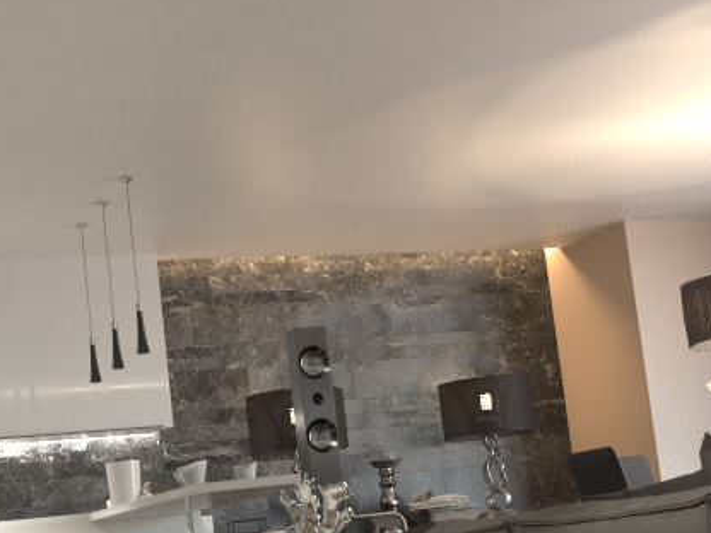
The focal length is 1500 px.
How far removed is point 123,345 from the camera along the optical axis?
8.69 metres

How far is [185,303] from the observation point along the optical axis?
9.27 meters

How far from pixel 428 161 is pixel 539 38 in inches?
68.2

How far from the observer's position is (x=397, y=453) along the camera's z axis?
9624 millimetres

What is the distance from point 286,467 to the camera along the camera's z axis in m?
9.30

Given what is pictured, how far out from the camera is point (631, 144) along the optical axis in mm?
7640

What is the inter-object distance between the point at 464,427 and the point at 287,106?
357 centimetres

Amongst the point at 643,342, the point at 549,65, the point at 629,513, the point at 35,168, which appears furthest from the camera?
the point at 643,342

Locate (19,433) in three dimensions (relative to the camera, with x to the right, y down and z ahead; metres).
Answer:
(-1.88, 0.93, 8.34)

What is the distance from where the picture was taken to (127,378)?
8657 mm

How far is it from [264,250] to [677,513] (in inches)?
257

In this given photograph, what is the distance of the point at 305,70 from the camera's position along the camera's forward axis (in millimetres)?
5882

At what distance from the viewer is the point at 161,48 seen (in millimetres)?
5443

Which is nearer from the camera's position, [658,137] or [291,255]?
[658,137]

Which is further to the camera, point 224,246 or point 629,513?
point 224,246

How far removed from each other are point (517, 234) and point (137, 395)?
2.65 meters

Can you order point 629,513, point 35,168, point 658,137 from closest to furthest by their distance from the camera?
point 629,513, point 35,168, point 658,137

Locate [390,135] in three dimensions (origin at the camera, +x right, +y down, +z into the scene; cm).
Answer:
(16, -60, 695)

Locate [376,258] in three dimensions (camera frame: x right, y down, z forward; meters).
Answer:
(0.14, -0.05, 9.87)

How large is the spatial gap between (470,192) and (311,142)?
161 cm

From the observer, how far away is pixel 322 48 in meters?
5.65

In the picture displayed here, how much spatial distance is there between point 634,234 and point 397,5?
4.60m

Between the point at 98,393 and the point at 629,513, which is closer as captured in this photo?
the point at 629,513
